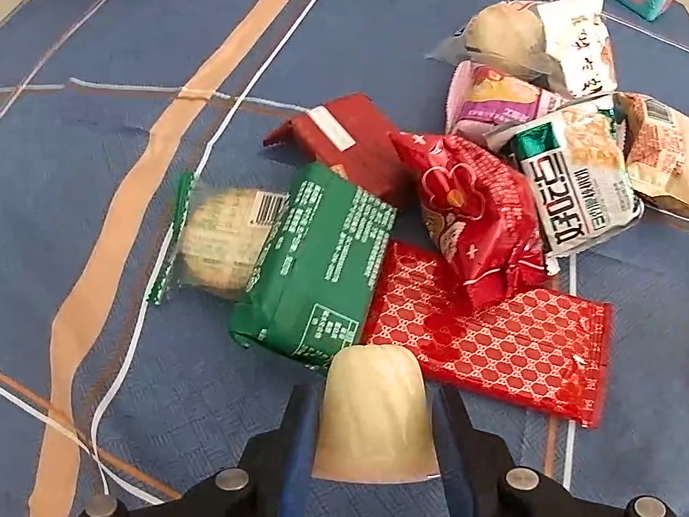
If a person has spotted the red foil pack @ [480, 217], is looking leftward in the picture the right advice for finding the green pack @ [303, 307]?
Yes.
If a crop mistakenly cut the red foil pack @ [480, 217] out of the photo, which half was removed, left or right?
Right.
